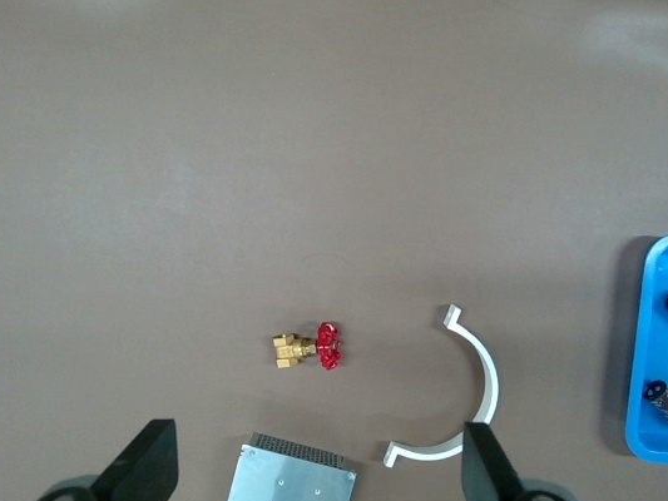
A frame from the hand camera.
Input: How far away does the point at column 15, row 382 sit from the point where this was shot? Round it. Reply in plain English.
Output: The distance from the camera to the point at column 15, row 382 comes out to 56 centimeters.
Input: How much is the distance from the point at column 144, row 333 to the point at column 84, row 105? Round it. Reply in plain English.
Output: The direct distance between the point at column 144, row 333 and the point at column 84, row 105 works out to 27 centimeters.
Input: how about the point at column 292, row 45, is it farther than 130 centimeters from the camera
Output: no
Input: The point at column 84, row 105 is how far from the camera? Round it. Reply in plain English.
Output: From the lens, the point at column 84, row 105 is about 56 centimeters away.
